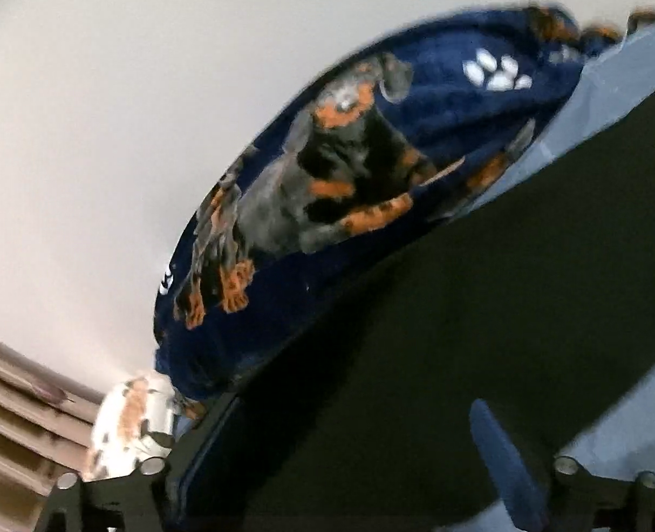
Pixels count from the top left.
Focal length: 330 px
The pants located at (466, 319) have a depth from the camera of nine inches.
The distance from the camera to the spot at (166, 145) comes out to sixteen inches.
Straight-line distance, the pants located at (466, 319) to the spot at (166, 145): seventeen inches.
By my estimate, the spot at (99, 131) is fourteen inches from the camera.
The actual distance between the spot at (599, 469) and the spot at (511, 352) is close to four inches.
